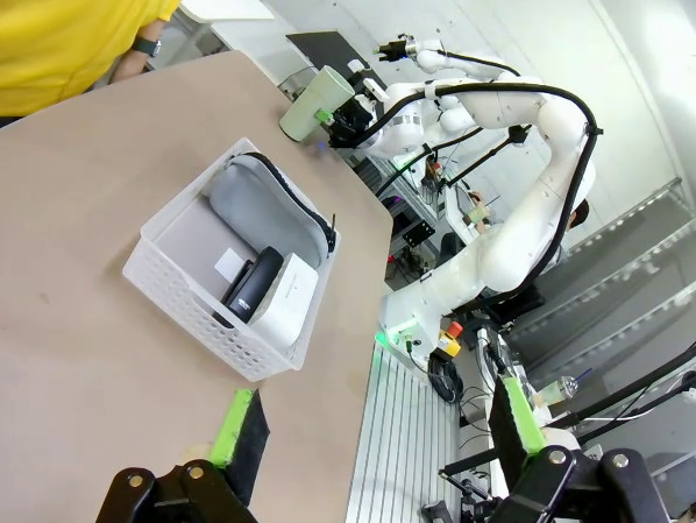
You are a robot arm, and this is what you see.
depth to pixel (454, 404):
111cm.
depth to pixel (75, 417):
28cm.
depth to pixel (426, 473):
86cm.
